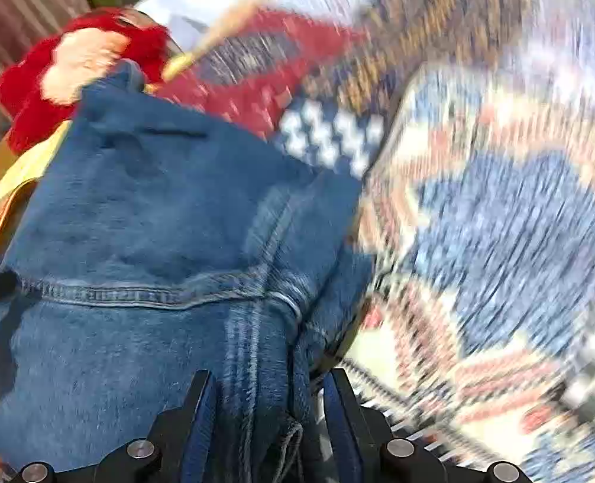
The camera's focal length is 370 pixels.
Does the spot at pixel (65, 139) or the spot at pixel (220, 252) sit farther from the camera?
The spot at pixel (65, 139) is more distant.
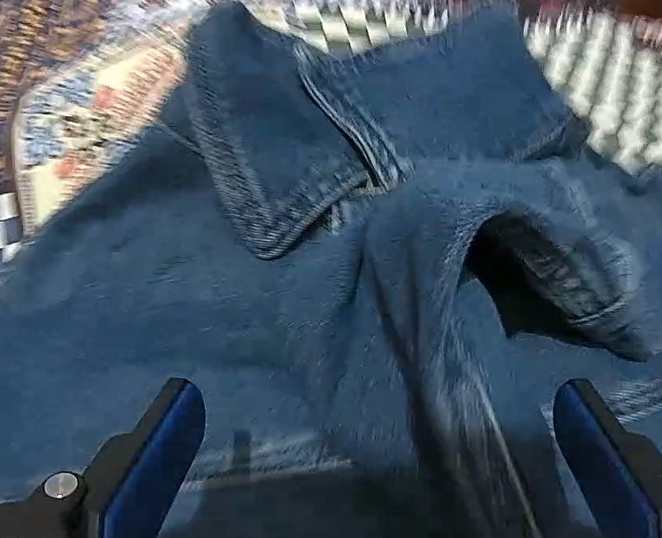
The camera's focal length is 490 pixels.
Does the spot at pixel (130, 354) or the spot at pixel (501, 25) sit farther from the camera?
The spot at pixel (501, 25) is more distant.
